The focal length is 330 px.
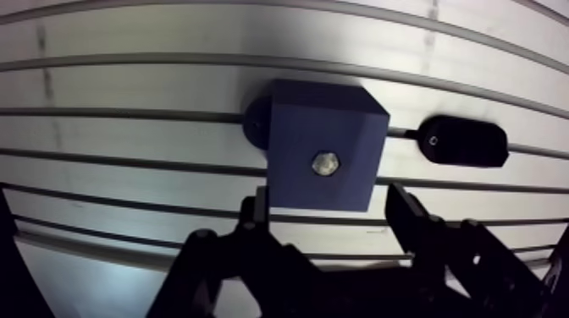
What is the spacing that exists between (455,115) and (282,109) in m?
0.18

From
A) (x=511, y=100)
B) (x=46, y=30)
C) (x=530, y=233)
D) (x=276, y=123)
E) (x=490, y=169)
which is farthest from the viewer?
(x=530, y=233)

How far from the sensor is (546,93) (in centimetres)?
24.5

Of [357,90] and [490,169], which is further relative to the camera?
[490,169]

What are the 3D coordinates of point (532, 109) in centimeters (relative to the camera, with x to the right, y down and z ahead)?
(27.2, -5.5, 25.7)

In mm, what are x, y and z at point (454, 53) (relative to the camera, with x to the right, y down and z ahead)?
(157, -94, 237)

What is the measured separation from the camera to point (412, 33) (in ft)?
0.76

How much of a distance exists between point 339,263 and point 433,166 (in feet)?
0.49

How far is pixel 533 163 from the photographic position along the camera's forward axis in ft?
0.93

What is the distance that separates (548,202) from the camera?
0.31 metres

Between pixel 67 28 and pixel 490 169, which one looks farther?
pixel 490 169

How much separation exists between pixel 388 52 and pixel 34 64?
32.9cm

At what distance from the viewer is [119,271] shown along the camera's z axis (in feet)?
1.14

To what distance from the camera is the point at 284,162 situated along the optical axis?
209 mm

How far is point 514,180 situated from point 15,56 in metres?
0.55

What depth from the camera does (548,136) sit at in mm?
268

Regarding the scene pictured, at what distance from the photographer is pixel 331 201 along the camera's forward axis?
223 mm

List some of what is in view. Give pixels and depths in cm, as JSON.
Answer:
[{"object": "blue block", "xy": [297, 127], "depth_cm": 19.9}, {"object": "black holder", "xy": [461, 141], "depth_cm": 26.0}]
